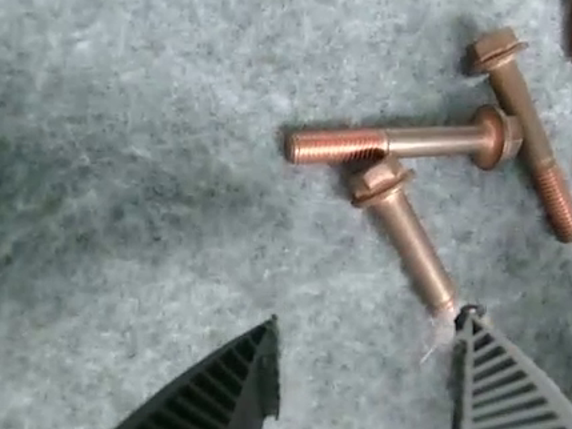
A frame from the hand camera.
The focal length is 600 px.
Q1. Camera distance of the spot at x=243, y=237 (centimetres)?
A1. 16.7 centimetres

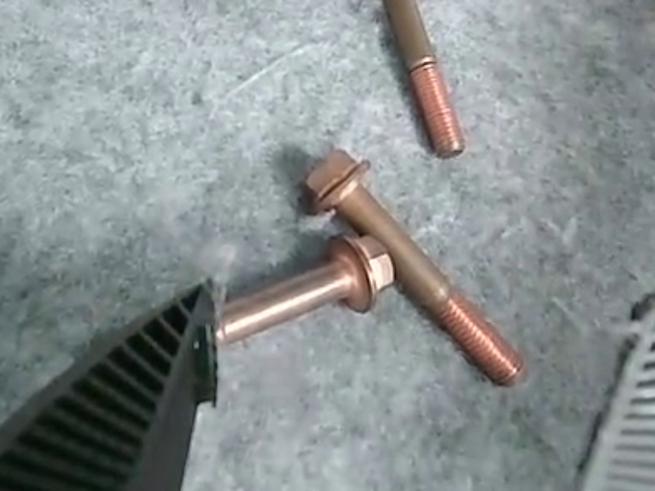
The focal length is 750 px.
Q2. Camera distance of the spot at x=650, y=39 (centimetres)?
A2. 29.5 centimetres

